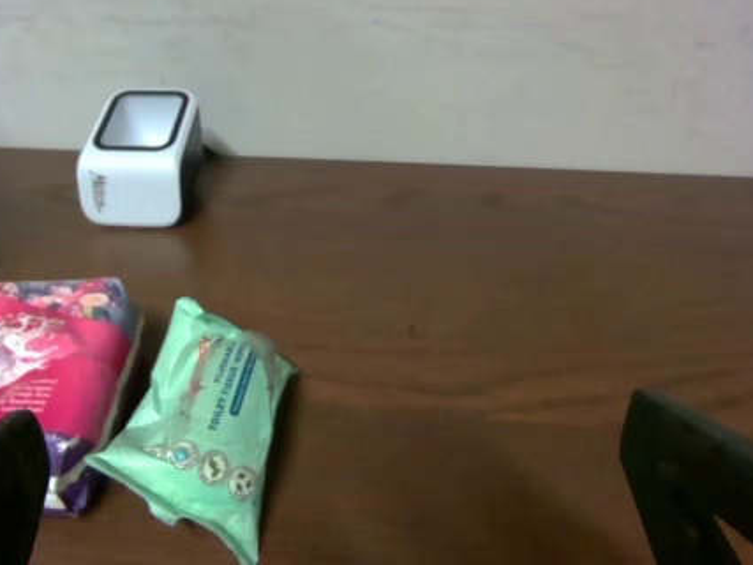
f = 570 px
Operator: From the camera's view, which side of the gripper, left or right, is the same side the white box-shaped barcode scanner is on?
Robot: left
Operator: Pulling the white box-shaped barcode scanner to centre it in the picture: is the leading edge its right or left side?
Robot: right
